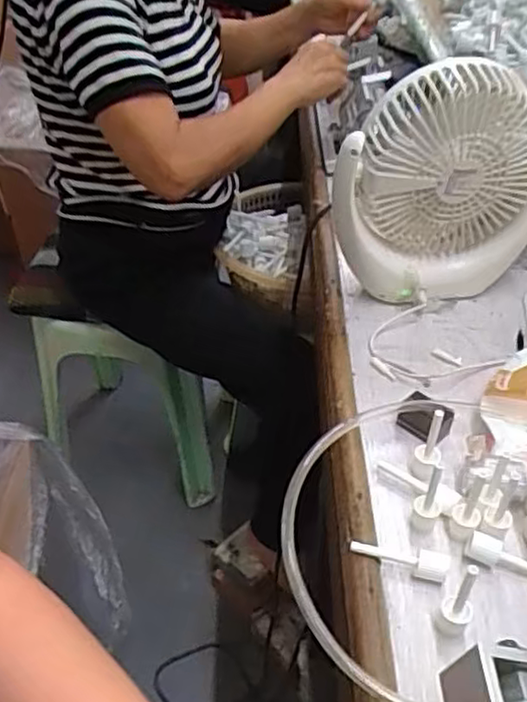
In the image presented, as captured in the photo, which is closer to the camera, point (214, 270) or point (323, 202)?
point (323, 202)

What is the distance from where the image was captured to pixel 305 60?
2.813 feet

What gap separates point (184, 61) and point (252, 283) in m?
0.317

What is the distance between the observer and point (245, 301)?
3.467ft

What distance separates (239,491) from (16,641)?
3.493 feet

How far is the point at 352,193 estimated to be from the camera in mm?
612

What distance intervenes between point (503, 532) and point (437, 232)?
12.29 inches

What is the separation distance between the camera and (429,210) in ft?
2.016

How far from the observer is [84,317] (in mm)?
1088

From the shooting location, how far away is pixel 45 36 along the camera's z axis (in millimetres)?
777

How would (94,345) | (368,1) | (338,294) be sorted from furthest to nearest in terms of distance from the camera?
(94,345), (368,1), (338,294)

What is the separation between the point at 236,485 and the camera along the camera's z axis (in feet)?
4.413

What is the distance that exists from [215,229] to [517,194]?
0.518 meters

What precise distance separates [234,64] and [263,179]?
18.8 cm

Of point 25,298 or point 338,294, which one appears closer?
point 338,294

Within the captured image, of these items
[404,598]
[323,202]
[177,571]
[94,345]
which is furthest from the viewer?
[177,571]

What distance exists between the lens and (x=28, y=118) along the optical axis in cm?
173.0

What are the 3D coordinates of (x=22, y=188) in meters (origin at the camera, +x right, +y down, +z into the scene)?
(-0.537, -0.362, 1.551)

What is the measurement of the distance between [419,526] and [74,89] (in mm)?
620

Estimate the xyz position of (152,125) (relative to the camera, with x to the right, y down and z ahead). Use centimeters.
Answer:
(-11.9, -24.2, 74.8)

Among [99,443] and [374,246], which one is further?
[99,443]

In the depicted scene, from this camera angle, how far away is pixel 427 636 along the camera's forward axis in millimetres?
402

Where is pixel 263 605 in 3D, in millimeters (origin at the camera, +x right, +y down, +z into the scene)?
(0, 438, 1121)
